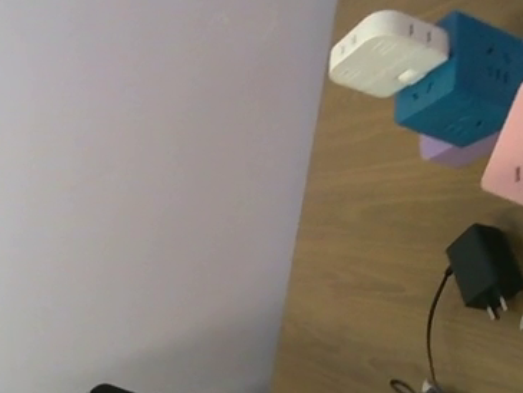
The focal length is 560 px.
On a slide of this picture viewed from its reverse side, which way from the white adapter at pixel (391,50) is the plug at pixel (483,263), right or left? Left.
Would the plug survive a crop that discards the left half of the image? Yes.
